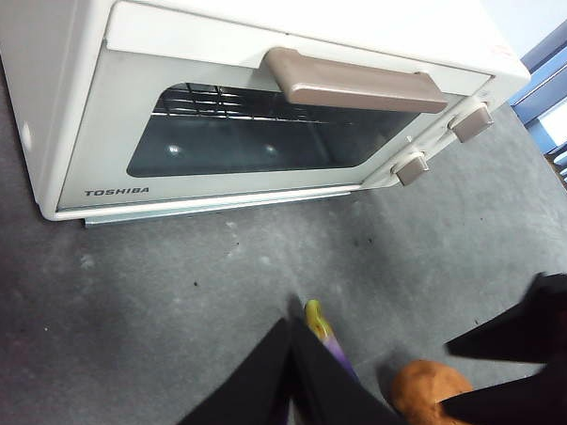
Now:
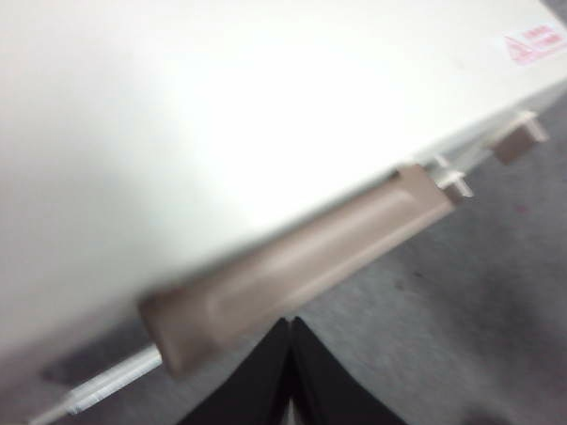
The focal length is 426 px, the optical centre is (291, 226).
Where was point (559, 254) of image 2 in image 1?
[473, 268]
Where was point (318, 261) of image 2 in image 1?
[373, 89]
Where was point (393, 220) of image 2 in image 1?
[416, 94]
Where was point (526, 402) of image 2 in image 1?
[440, 361]
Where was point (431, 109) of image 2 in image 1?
[444, 44]
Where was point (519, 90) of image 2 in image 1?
[491, 65]
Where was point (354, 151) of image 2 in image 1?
[403, 37]
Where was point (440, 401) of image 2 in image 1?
[377, 338]
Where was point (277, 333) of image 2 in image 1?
on the gripper
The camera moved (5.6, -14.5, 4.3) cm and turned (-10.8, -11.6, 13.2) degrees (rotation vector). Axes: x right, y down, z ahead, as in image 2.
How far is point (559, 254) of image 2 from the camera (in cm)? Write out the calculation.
Match in image 1: (473, 268)
Lens distortion: small
Without the rotation = (473, 268) rotated by (10.8, 11.6, -13.2) degrees = (584, 129)
Disparity in y = 129 - 254 = -125 px
Pixels from centre = 129 - 226 = -97 px
Depth = (focal length * move down - pixels from centre * move ahead) / disparity = (426 * (-14.5) - (-97) * 4.3) / (-125) = (-6177 - (-417.1)) / (-125) = -5759.9 / (-125) = 46.1 cm
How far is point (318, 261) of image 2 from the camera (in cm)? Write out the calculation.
Match in image 1: (373, 89)
Lens distortion: small
Without the rotation = (373, 89) rotated by (10.8, 11.6, -13.2) degrees = (429, -46)
Disparity in y = -46 - 261 = -307 px
Pixels from centre = -46 - 226 = -272 px
Depth = (focal length * move down - pixels from centre * move ahead) / disparity = (426 * (-14.5) - (-272) * 4.3) / (-307) = (-6177 - (-1169.6)) / (-307) = -5007.4 / (-307) = 16.3 cm
